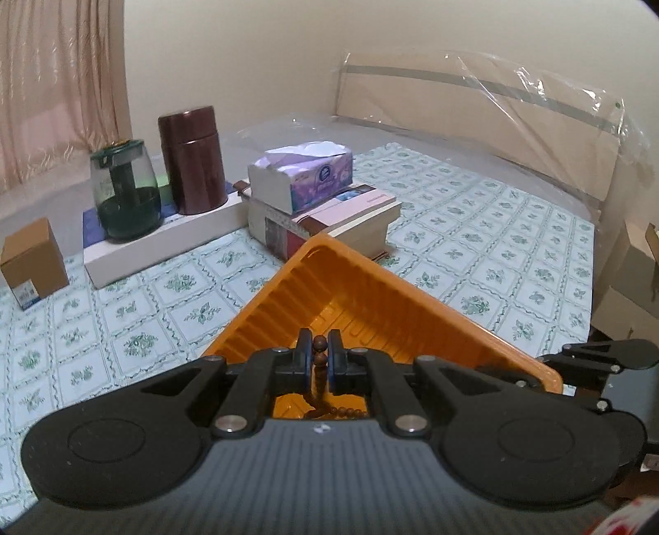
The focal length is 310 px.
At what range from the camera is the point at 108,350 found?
1.062 ft

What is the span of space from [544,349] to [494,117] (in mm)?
1163

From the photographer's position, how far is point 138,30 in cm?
80.9

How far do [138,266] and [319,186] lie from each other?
333 millimetres

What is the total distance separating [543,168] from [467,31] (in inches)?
29.07

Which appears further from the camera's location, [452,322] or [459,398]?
[452,322]

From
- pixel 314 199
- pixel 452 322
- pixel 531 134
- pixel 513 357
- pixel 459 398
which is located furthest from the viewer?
pixel 531 134

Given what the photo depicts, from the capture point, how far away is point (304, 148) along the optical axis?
417mm

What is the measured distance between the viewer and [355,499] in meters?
0.04

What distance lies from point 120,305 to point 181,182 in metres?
0.24

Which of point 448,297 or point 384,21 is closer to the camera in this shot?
point 448,297

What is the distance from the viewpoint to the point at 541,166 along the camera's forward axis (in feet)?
3.28

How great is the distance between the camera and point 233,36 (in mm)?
1110

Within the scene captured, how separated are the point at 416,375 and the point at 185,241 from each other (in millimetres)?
507

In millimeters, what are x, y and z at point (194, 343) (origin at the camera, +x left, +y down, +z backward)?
(158, 103, -350)

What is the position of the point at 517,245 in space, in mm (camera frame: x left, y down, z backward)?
(-415, -32, -558)

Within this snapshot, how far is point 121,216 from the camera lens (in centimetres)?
43.0

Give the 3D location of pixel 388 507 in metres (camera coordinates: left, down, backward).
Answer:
(-0.011, 0.040, -0.037)

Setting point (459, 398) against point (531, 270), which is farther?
point (531, 270)

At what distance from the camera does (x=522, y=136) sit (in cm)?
102.3

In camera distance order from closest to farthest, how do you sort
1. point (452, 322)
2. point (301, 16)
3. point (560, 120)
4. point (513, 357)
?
point (513, 357) < point (452, 322) < point (560, 120) < point (301, 16)

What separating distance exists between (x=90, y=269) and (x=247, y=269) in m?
0.27

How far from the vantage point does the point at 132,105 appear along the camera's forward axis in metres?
0.97
